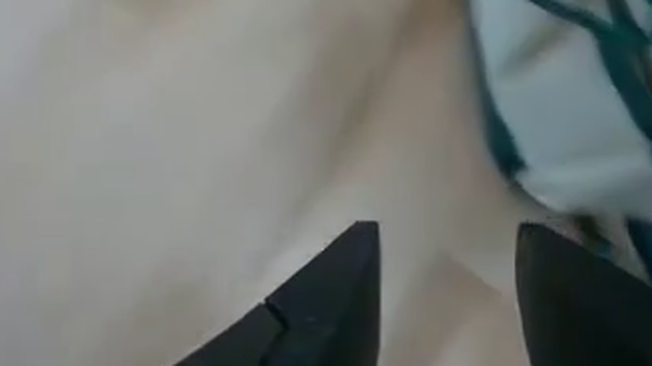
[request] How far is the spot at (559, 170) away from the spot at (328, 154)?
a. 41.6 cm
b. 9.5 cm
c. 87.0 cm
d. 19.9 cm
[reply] b. 9.5 cm
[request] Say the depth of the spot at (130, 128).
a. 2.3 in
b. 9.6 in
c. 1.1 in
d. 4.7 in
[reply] b. 9.6 in
